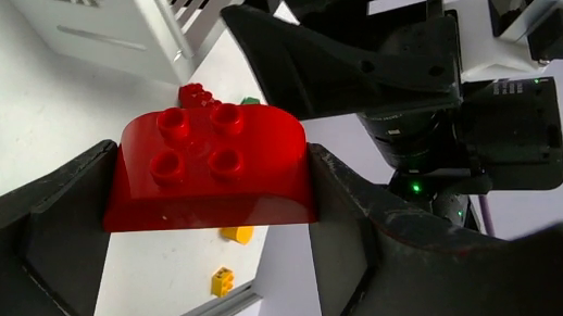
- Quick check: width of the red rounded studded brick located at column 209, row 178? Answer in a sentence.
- A gripper closing on the red rounded studded brick located at column 209, row 178 needs an opening of about 3.5 cm.
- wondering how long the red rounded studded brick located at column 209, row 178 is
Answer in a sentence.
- The true length of the red rounded studded brick located at column 209, row 178, not its pixel size, is 5.6 cm.
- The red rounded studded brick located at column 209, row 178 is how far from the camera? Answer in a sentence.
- The depth of the red rounded studded brick located at column 209, row 178 is 11.4 cm.
